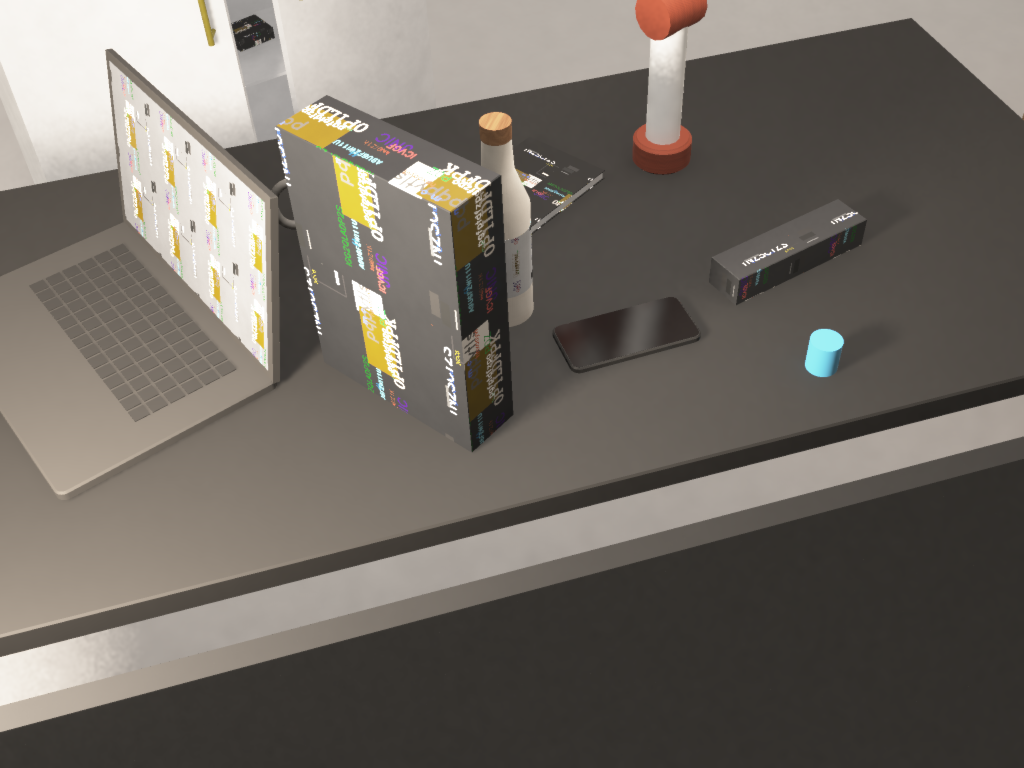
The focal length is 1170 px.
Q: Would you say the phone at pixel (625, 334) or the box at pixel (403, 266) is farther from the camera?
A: the phone
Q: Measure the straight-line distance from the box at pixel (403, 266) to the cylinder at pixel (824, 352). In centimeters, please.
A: 42.4 centimetres
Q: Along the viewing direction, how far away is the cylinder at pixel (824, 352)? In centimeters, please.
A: 113.5 centimetres
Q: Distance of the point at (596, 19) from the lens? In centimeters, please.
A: 312.3 centimetres
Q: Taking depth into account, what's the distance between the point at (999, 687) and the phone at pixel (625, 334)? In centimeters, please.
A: 52.5 centimetres
